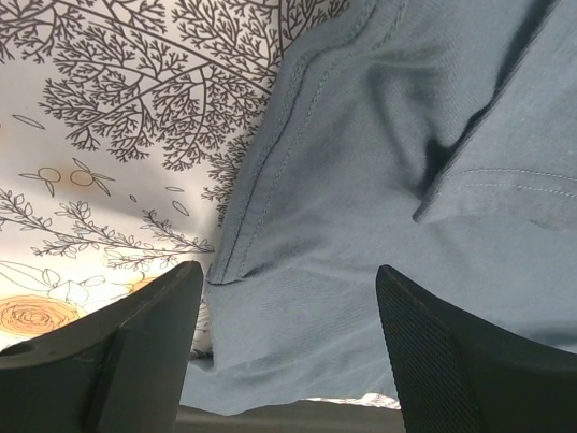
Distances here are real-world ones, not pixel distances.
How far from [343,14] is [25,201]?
4.41 inches

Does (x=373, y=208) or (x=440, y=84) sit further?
(x=373, y=208)

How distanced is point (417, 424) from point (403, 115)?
8.1cm

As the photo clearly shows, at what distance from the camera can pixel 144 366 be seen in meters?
0.093

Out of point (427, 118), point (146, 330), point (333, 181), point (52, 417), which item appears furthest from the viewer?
point (333, 181)

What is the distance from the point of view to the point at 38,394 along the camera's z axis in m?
0.055

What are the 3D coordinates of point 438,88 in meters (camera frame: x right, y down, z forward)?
(0.040, -0.034, 0.110)

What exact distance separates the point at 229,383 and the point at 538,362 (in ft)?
0.757

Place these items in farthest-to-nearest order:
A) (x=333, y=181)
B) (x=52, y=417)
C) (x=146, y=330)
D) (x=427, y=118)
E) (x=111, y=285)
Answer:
(x=111, y=285) > (x=333, y=181) > (x=427, y=118) > (x=146, y=330) > (x=52, y=417)

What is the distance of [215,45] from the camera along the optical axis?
0.106 metres

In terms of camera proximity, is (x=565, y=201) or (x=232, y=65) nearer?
(x=232, y=65)

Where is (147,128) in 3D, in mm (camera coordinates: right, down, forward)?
(-40, -25, 121)

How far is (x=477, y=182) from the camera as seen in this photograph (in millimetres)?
140

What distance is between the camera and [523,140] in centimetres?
12.9

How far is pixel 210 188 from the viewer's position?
144mm

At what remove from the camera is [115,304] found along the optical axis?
0.101 metres

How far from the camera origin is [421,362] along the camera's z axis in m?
0.096

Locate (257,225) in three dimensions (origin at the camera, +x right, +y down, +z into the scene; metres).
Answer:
(-0.011, 0.003, 0.153)

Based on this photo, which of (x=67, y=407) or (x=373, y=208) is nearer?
(x=67, y=407)

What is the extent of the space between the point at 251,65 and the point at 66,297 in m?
0.131

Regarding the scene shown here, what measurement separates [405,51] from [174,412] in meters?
0.115

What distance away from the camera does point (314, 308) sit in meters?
0.212
